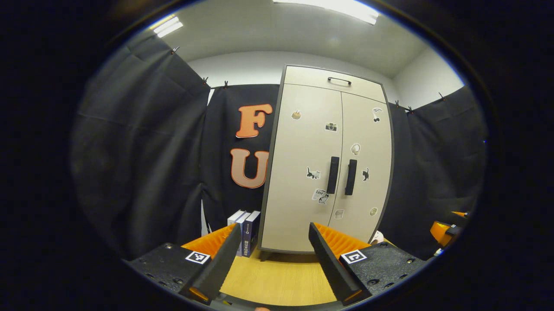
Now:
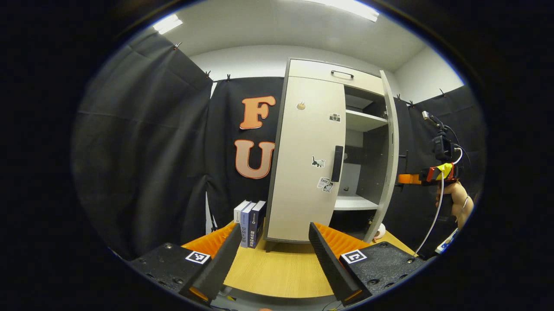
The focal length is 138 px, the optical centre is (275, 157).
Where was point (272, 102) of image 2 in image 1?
[269, 110]
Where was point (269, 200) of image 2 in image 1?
[264, 209]
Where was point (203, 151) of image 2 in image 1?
[199, 159]
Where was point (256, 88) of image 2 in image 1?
[252, 95]
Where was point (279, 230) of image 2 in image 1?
[274, 239]
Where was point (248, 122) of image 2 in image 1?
[244, 130]
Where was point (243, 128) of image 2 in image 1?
[240, 137]
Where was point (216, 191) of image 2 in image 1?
[212, 199]
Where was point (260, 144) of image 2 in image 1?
[256, 153]
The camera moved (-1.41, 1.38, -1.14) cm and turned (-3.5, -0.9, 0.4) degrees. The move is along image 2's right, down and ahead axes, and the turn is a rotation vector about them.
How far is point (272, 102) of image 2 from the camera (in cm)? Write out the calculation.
In image 1: (269, 110)
Lens distortion: too large to triangulate
Depth ~ 106.5 cm
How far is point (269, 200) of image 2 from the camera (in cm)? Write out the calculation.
In image 1: (264, 209)
Lens distortion: too large to triangulate
Depth ~ 52.6 cm
